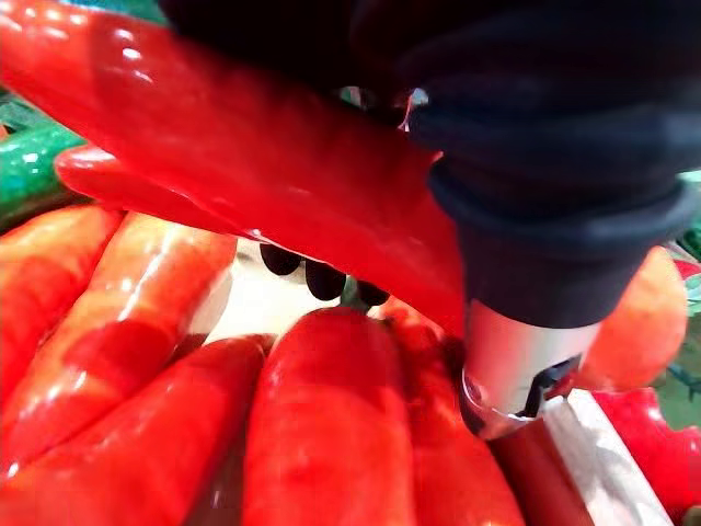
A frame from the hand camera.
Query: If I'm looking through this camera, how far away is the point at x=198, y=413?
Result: roughly 7.5 cm
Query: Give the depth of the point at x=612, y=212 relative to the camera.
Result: roughly 4.7 cm
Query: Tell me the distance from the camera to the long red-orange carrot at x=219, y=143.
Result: roughly 5.7 cm
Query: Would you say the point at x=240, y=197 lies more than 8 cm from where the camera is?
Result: nope
